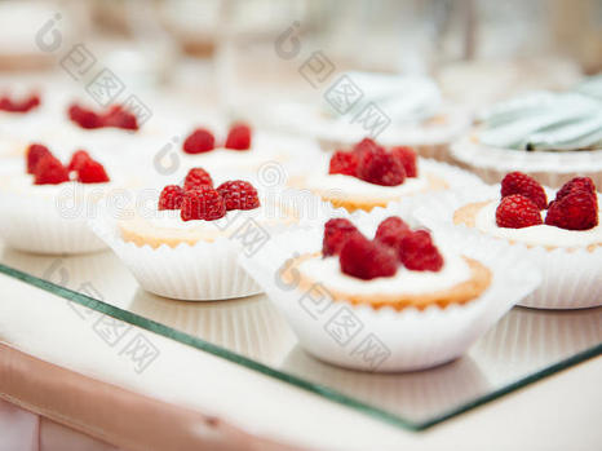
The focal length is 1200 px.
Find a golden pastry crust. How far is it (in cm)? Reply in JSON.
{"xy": [399, 300], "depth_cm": 40.7}
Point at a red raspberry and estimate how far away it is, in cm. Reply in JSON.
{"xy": [367, 257], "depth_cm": 41.7}
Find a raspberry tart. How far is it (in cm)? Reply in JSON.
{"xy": [386, 291], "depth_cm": 41.2}
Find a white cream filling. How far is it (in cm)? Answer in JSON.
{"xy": [389, 283], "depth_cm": 41.6}
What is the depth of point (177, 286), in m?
0.48
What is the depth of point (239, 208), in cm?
49.5
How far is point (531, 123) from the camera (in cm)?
58.1
